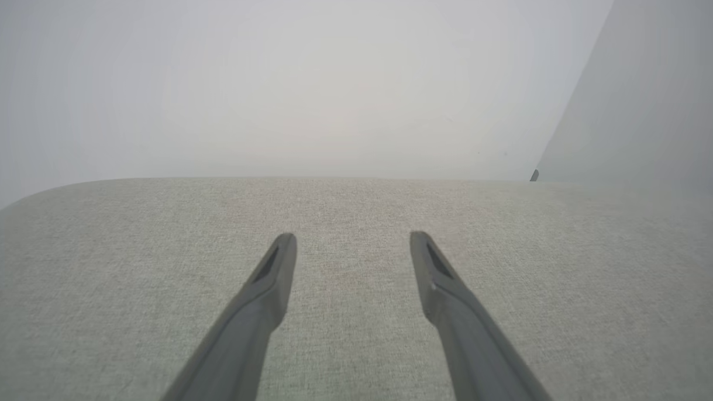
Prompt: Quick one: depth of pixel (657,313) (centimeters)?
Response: about 18.7 centimeters

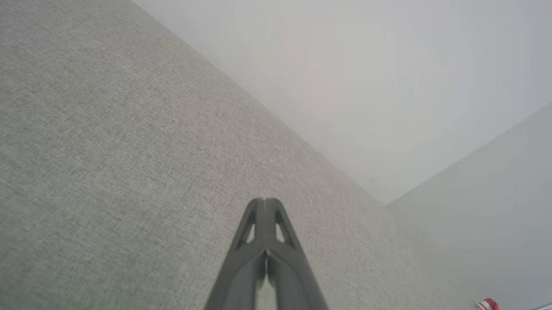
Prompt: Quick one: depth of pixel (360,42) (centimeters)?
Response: about 49.4 centimeters

